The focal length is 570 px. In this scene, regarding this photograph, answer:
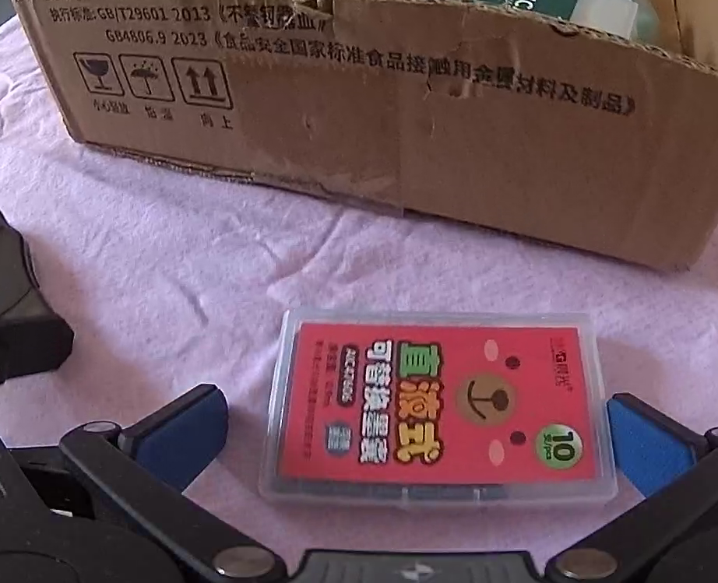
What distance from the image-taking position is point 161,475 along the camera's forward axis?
0.103 meters

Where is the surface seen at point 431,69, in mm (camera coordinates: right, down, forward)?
(18, -56, 139)

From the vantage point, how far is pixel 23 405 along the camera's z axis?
159 millimetres

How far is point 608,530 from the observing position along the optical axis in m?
0.061

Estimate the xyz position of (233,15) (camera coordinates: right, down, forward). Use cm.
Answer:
(-3.6, -7.6, 14.6)

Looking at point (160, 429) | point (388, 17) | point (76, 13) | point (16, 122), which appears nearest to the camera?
point (160, 429)

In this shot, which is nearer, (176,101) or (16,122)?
(176,101)

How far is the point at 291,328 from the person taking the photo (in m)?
0.169

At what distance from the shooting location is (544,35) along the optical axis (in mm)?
119

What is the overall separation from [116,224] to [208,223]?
0.039 meters

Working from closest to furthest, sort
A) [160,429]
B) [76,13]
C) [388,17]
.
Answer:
1. [160,429]
2. [388,17]
3. [76,13]

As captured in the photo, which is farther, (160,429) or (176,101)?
(176,101)

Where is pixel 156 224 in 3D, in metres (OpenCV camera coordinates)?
(-0.072, -0.023, 0.197)

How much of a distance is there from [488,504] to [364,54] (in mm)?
119

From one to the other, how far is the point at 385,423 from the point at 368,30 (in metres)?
0.100

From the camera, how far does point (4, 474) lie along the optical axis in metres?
0.072

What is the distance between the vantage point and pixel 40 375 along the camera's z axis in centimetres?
16.5

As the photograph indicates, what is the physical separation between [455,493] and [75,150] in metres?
0.205

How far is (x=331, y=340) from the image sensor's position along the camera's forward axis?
0.161 meters

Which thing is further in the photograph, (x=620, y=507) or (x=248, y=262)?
(x=248, y=262)

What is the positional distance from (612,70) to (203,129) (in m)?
0.133

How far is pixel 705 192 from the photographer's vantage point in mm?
134

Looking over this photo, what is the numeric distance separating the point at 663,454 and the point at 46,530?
10.4 cm
